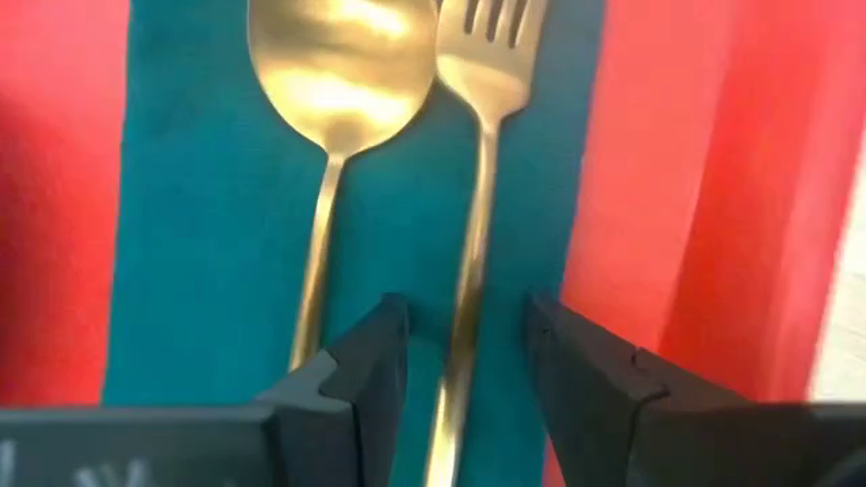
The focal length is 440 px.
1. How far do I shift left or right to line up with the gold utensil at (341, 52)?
3.4 centimetres to the left
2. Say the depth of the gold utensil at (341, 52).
11.3 centimetres
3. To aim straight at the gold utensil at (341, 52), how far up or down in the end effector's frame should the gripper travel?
6.2 centimetres up
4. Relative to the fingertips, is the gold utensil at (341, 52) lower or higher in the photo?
higher
